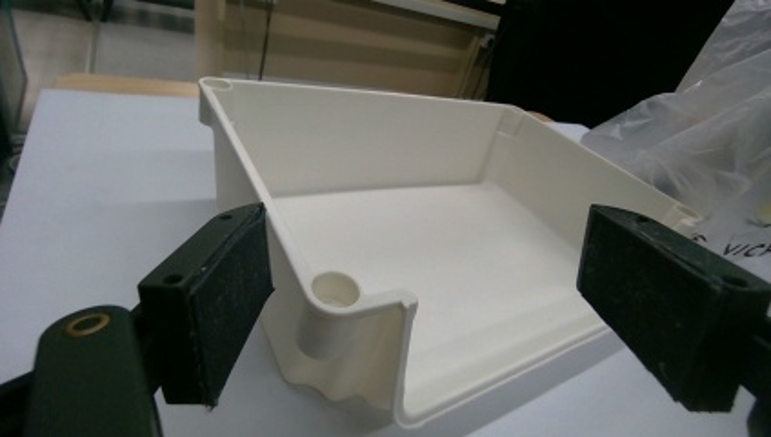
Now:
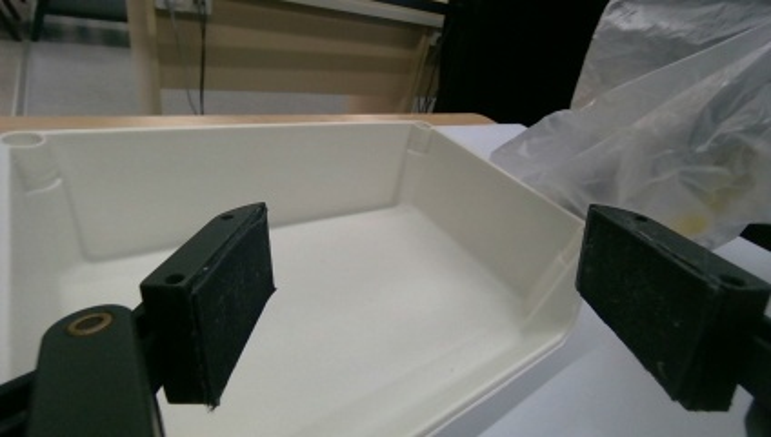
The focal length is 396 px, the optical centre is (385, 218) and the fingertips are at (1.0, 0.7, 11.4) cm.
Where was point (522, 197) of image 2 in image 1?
[614, 178]
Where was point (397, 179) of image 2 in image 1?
[484, 158]
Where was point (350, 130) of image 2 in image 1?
[445, 106]
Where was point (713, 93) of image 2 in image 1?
out of view
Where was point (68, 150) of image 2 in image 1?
[239, 96]
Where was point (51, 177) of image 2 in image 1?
[229, 118]
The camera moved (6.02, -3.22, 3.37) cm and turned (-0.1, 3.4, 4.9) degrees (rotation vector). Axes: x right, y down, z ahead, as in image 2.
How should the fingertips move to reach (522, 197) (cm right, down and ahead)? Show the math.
Match in image 1: (614, 178)
Lens distortion: small
With the camera's turn undone = (614, 178) rotated by (0.1, -3.4, -4.9) degrees = (580, 161)
Shift in x = 580 − 522 = 58 px
Pixels from centre = 580 − 385 = 195 px
Depth = (focal length × move right − pixels from centre × move ahead) / shift = (396 × 6.02 − 195 × 3.37) / 58 = (2383.92 − 657.15) / 58 = 1726.77 / 58 = 29.8 cm
Right of the camera = (x − centre x) × depth / focal length = (522 − 385) × 29.8 / 396 = 10.3 cm
Down from the camera = (y − centre y) × depth / focal length = (197 − 218) × 29.8 / 396 = -1.6 cm
From the fingertips = (right, down, depth) − fingertips = (10.3, -1.6, 29.8) − (1.0, 0.7, 11.4) = (9.3, -2.3, 18.4) cm
Would the fingertips close on that exact spot? no
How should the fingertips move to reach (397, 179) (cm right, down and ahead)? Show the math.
Match in image 1: (484, 158)
Lens distortion: small
With the camera's turn undone = (484, 158) rotated by (0.1, -3.4, -4.9) degrees = (454, 151)
Shift in x = 454 − 397 = 57 px
Pixels from centre = 454 − 385 = 69 px
Depth = (focal length × move right − pixels from centre × move ahead) / shift = (396 × 6.02 − 69 × 3.37) / 57 = (2383.92 − 232.53) / 57 = 2151.39 / 57 = 37.7 cm
Right of the camera = (x − centre x) × depth / focal length = (397 − 385) × 37.7 / 396 = 1.1 cm
Down from the camera = (y − centre y) × depth / focal length = (179 − 218) × 37.7 / 396 = -3.7 cm
From the fingertips = (right, down, depth) − fingertips = (1.1, -3.7, 37.7) − (1.0, 0.7, 11.4) = (0.1, -4.4, 26.3) cm
Would the fingertips close on that exact spot? no
